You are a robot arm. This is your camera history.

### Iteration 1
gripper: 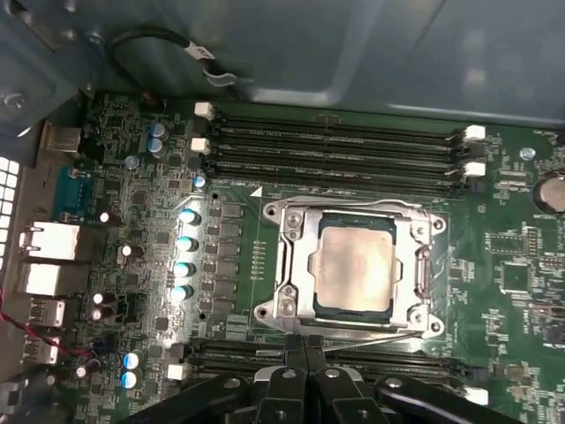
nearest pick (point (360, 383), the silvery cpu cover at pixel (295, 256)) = point (360, 383)

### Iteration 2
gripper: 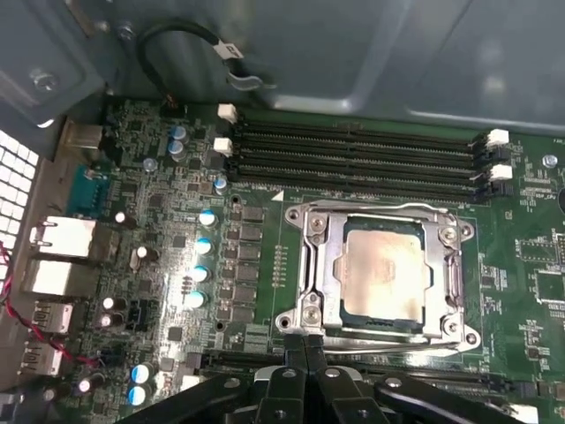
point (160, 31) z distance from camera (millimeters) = 149
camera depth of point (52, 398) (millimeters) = 154
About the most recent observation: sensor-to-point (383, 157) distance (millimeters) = 196
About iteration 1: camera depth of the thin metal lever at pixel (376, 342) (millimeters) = 186
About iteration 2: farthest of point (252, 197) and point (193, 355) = point (252, 197)
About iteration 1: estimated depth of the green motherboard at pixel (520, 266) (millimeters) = 194
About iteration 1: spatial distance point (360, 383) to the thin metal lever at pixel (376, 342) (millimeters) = 67
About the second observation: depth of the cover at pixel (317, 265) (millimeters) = 177
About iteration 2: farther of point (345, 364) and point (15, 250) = point (345, 364)
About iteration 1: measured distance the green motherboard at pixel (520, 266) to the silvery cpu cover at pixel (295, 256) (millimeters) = 127
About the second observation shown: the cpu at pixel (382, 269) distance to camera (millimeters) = 175
